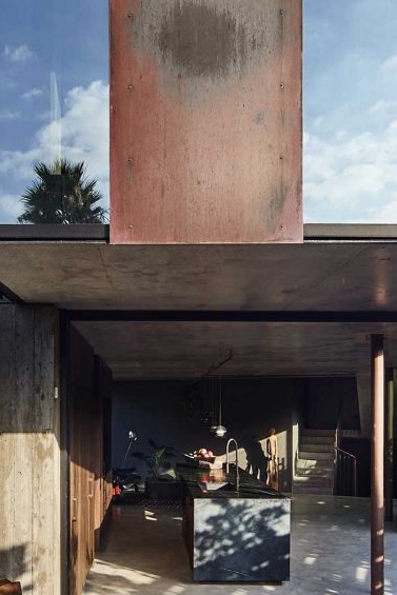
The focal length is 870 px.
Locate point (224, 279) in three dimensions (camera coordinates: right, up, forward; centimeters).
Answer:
(16, 12, 551)

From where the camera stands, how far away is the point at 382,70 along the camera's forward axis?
13.4ft

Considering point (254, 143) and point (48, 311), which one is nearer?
point (254, 143)

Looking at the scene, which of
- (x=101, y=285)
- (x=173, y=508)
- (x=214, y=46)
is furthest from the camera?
(x=173, y=508)

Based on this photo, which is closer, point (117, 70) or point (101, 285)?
point (117, 70)

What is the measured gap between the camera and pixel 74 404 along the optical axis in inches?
303

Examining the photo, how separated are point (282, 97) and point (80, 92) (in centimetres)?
98

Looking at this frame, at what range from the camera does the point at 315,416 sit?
1648cm

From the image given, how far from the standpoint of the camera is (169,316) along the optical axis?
7.02m

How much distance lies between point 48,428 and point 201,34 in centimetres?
315

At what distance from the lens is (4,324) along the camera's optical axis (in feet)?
20.0

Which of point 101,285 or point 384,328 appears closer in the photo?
point 101,285

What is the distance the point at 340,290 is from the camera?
6059 mm

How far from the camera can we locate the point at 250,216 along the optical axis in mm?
4194

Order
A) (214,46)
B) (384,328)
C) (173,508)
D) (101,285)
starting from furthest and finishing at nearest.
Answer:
1. (173,508)
2. (384,328)
3. (101,285)
4. (214,46)

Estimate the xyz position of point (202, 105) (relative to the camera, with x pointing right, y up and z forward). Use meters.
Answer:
(0.02, 0.91, 4.09)

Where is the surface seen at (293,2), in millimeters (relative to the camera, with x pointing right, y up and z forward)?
(456, 1400, 4047)

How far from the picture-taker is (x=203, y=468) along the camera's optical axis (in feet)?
41.3

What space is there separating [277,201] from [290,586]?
590 cm

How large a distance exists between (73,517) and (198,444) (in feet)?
31.6

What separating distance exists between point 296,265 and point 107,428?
9470 mm

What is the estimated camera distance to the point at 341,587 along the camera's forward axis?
30.0 feet

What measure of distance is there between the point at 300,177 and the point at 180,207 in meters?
0.59
